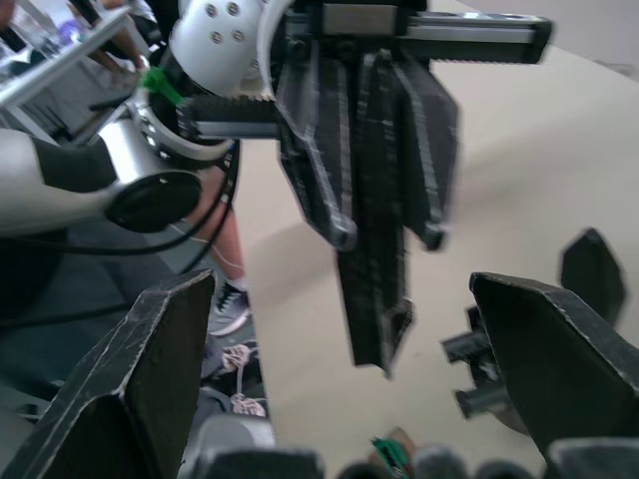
(1) The surface at [515, 29] or the surface at [257, 328]: which one is farther away from the camera?
Solution: The surface at [257, 328].
(2) Order the surface at [113, 389] and the surface at [118, 220] by distance to the camera: which is closest?
Solution: The surface at [113, 389].
(3) What distance is the surface at [342, 139] from the camera at? In cm, please.
Solution: Approx. 8.2 centimetres.
(4) I'm trying to figure out if the surface at [105, 167] or the surface at [209, 58] is closer to the camera. Which?
Solution: The surface at [209, 58].
(5) distance from the surface at [118, 220] to the surface at [209, 58]? In cm, please.
Solution: Approx. 13.7 centimetres.
(6) how far is the surface at [113, 389] from the surface at [257, 328] in real life
In cm, please.
Solution: Approx. 29.2 centimetres.
(7) Distance, the surface at [105, 167] to the surface at [342, 139]? In cm, please.
Solution: Approx. 23.4 centimetres.
